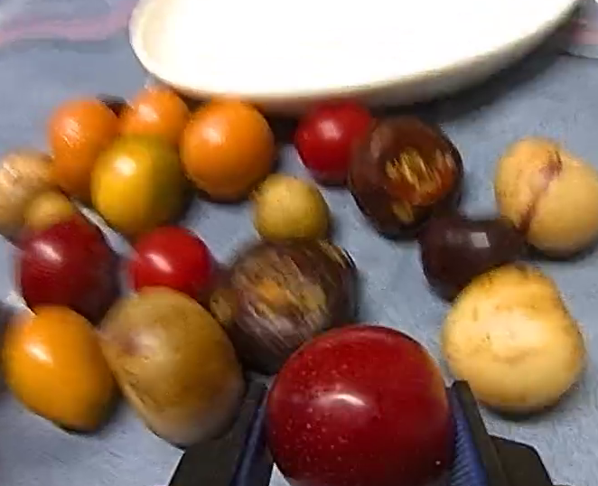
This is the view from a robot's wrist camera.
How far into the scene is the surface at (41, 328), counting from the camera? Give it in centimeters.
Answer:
16.9 cm.
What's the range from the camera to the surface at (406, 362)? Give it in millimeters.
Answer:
100 mm.
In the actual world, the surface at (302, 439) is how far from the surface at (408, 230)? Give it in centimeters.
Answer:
10.6 cm.
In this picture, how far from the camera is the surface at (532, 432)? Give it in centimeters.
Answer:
13.8 cm.
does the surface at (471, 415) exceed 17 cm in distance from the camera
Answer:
No.
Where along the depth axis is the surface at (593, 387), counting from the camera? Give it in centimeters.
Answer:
13.9 cm.
